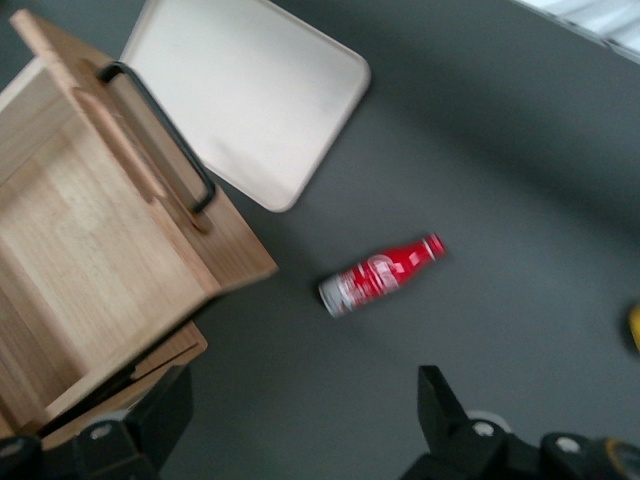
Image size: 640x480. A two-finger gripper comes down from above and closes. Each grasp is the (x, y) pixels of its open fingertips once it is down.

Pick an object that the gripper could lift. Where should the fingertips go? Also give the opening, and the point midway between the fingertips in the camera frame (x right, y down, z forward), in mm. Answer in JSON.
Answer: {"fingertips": [[370, 250], [392, 293]], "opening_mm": 73, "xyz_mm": [86, 47, 580]}

